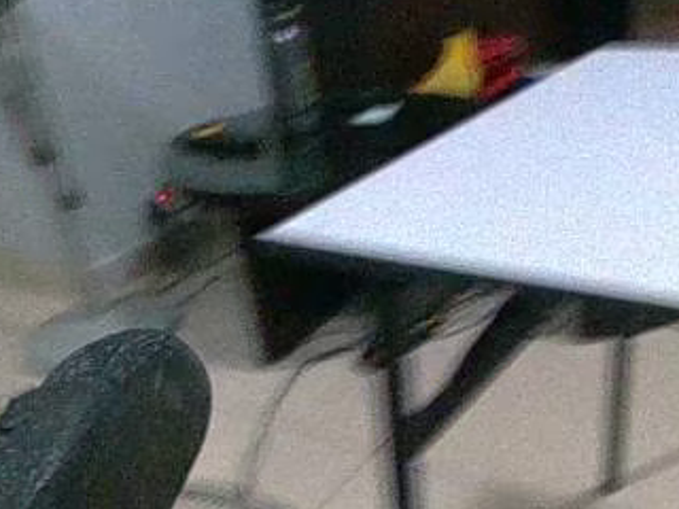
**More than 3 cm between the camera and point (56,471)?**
yes

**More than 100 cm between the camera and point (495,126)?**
no

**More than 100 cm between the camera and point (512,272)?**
no

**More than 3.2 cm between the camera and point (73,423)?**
yes

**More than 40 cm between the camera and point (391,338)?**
yes

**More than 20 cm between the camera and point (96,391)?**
no

